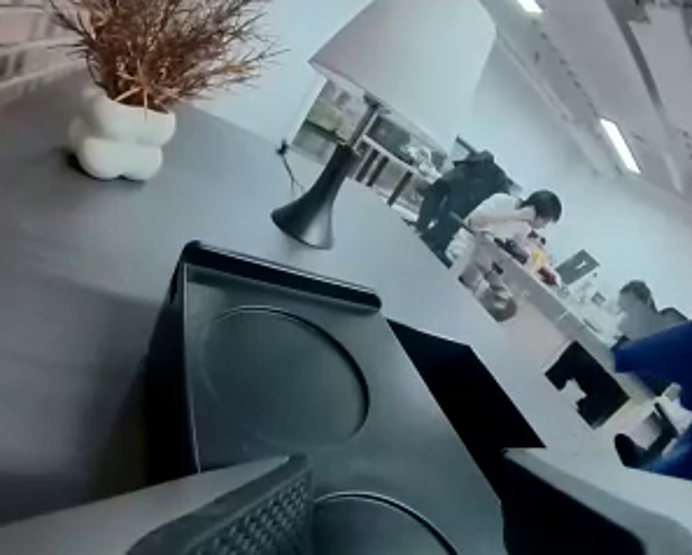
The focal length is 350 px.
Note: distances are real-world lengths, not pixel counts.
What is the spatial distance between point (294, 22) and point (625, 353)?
3622 mm

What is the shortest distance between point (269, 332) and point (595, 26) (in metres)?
3.469

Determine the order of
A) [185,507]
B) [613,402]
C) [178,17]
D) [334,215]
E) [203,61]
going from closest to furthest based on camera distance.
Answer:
[185,507] → [178,17] → [203,61] → [334,215] → [613,402]

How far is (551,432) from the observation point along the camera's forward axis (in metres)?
0.379

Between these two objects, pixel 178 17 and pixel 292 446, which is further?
pixel 178 17

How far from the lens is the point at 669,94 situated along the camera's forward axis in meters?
1.951

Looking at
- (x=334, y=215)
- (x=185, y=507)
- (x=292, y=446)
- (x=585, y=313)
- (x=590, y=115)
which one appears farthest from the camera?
(x=590, y=115)

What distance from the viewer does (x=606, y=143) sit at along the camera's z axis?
3.577 metres

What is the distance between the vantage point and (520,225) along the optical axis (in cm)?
190.5

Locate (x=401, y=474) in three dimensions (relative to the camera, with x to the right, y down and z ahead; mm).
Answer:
(23, 86, 141)

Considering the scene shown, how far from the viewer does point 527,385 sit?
18.48 inches

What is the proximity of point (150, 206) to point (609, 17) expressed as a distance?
322.2 cm

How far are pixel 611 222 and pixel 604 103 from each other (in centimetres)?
146.4

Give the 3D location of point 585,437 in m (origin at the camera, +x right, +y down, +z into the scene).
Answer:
(0.349, 0.243, 0.424)

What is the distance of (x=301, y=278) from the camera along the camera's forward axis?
220 millimetres

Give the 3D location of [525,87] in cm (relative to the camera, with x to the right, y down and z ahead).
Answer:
(199.8, -219.8, 338.4)

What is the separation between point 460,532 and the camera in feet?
0.409

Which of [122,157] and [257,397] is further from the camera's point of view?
[122,157]

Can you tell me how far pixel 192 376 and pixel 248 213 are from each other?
350 mm

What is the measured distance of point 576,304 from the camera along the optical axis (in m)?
1.417

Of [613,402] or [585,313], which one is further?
[585,313]

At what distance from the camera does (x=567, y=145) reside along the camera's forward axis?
3797 millimetres

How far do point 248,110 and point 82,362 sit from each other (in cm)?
355.9
